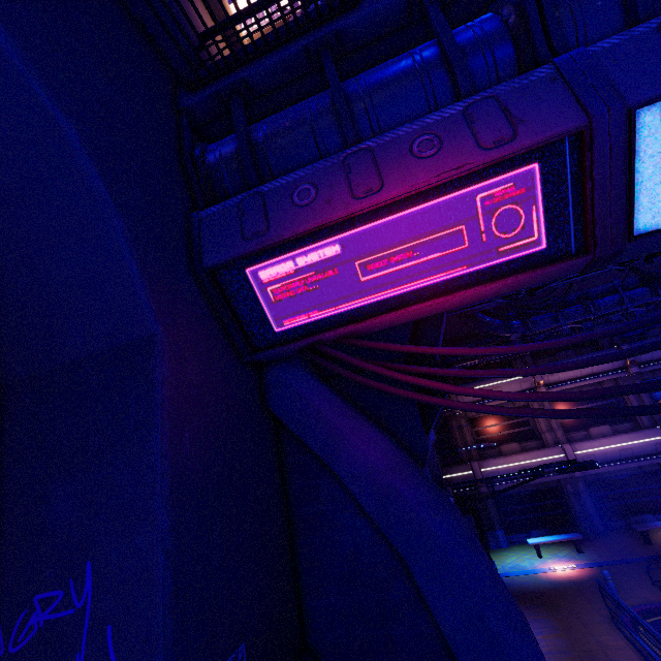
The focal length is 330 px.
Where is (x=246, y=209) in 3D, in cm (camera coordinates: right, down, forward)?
(-114, -164, 447)

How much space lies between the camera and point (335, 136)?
4723 mm

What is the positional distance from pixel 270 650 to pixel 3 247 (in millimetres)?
5425

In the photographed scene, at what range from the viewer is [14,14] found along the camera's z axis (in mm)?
2930

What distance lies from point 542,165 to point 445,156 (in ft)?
3.46

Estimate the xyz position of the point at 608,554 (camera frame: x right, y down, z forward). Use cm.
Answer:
(1303, 1047, 1548)

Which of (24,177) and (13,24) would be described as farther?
(24,177)

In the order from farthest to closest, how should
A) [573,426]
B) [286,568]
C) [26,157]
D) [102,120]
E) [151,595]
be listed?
[573,426]
[286,568]
[102,120]
[26,157]
[151,595]

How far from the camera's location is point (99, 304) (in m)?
3.62

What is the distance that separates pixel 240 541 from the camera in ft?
12.4

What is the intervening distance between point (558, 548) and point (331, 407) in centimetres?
1978

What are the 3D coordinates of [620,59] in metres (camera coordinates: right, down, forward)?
(3.04, -2.85, 3.47)

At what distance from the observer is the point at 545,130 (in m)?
3.49

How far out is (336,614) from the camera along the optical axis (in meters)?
4.44

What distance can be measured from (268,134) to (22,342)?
13.8ft

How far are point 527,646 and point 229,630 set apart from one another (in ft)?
10.8

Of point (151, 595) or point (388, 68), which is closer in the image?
point (151, 595)

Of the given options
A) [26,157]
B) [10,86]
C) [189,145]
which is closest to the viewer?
[10,86]

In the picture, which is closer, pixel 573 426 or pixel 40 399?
pixel 40 399

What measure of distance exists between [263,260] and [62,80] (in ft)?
8.47

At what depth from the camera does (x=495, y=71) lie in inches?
168

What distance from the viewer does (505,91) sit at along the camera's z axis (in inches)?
149

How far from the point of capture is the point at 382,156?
404cm
